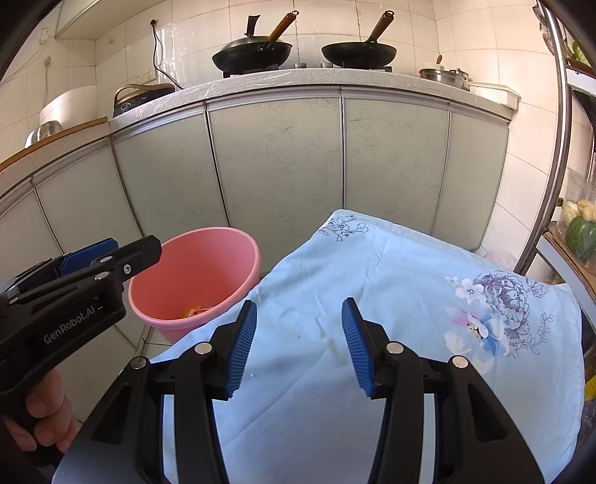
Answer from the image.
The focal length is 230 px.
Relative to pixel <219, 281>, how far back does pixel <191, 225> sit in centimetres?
30.9 centimetres.
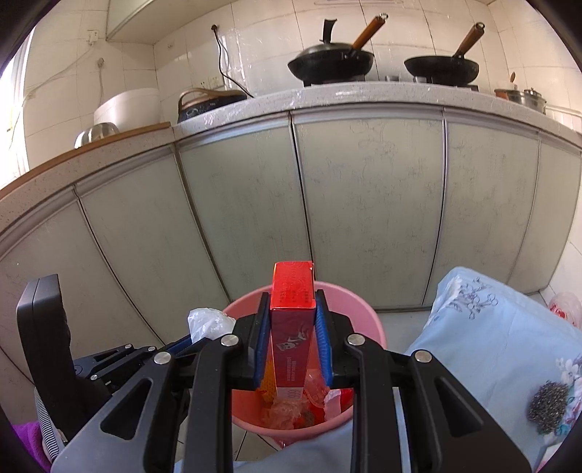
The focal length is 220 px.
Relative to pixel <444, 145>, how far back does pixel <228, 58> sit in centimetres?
43.2 centimetres.
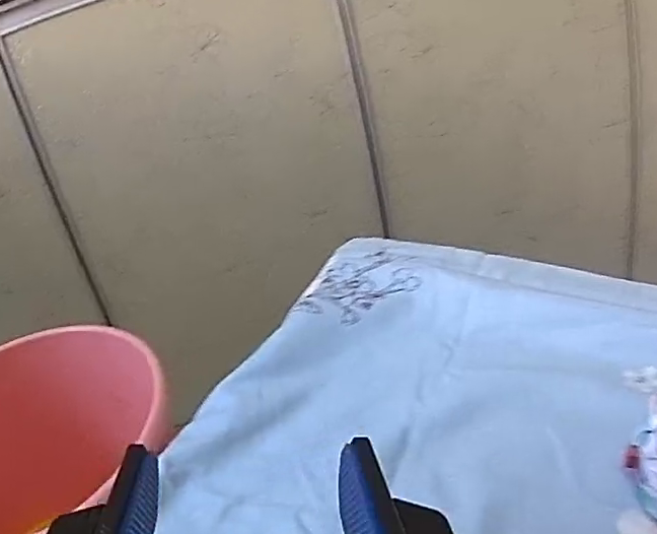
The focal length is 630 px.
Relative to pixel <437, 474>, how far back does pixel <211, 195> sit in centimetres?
47.2 centimetres.
